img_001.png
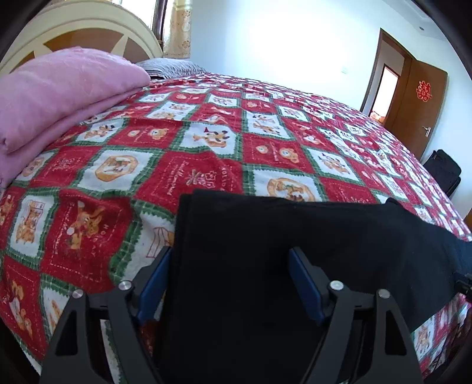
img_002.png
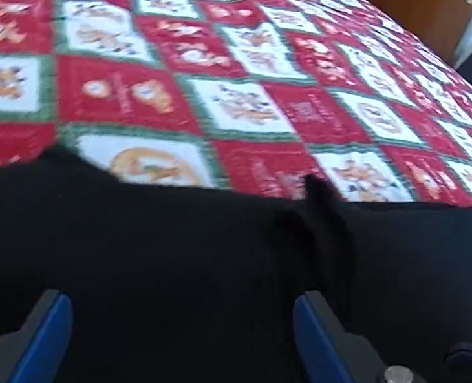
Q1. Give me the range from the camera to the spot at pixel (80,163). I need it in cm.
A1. Around 15.6 cm.

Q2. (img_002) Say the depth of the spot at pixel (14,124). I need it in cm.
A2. Somewhere near 19.2 cm.

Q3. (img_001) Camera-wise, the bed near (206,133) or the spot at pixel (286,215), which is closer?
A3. The closer one is the spot at pixel (286,215).

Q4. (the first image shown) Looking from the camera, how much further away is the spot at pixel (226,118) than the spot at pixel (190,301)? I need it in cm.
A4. Roughly 23.2 cm farther from the camera.

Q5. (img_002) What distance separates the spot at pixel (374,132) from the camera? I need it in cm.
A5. About 36.3 cm from the camera.

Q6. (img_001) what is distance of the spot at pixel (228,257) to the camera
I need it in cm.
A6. Somewhere near 10.3 cm.

